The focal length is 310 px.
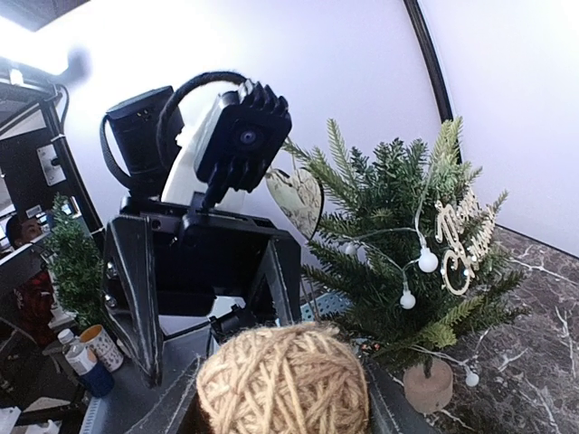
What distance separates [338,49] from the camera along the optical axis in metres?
0.709

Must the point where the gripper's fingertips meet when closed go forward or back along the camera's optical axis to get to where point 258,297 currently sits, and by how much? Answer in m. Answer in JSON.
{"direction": "forward", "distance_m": 0.086}

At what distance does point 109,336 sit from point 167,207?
766 mm

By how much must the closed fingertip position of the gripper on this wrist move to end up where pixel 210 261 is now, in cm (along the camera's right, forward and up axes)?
(-4.2, 8.5, 2.6)

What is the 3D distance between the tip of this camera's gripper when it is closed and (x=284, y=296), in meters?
0.060

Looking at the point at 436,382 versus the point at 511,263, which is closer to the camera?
the point at 436,382

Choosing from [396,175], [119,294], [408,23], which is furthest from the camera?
[408,23]

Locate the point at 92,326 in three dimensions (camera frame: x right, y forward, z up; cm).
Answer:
(-53.4, 73.0, -31.0)

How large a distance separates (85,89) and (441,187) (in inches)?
29.68

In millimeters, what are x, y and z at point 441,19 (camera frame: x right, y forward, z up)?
(441, 655, 546)

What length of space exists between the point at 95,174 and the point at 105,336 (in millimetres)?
432

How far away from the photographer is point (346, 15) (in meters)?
0.688

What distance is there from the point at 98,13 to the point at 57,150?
0.351 m

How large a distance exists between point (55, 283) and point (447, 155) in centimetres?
83.2

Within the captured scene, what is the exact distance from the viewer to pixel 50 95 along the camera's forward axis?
546 millimetres

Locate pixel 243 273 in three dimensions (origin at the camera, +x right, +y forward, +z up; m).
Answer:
(-0.023, 0.191, -0.035)

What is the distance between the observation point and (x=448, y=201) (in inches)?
9.23

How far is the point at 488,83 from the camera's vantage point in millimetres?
617

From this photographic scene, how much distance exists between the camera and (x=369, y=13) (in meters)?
0.698

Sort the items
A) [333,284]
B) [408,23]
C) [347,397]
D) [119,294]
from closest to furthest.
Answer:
[347,397] < [119,294] < [333,284] < [408,23]

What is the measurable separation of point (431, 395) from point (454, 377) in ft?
0.271

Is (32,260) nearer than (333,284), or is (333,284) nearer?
(333,284)

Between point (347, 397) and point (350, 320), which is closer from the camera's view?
point (347, 397)

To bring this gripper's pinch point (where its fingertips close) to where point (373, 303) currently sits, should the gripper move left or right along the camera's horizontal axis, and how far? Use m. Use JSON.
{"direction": "right", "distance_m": 0.088}

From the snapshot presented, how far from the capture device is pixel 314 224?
0.295 meters

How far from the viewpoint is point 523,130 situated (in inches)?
22.41

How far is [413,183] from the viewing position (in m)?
0.253
